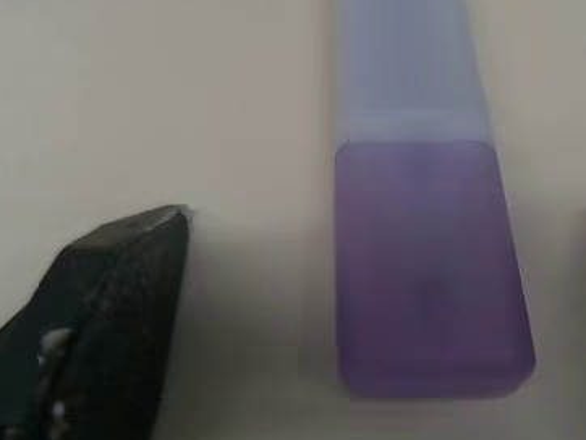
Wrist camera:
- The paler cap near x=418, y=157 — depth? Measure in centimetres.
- About 9.7 centimetres.
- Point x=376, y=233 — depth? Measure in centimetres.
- About 9.1 centimetres.
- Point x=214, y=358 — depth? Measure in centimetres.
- About 9.7 centimetres.
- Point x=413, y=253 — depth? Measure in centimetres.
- About 8.8 centimetres.
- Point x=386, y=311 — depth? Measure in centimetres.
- About 8.5 centimetres.
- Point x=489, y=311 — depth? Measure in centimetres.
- About 8.4 centimetres.
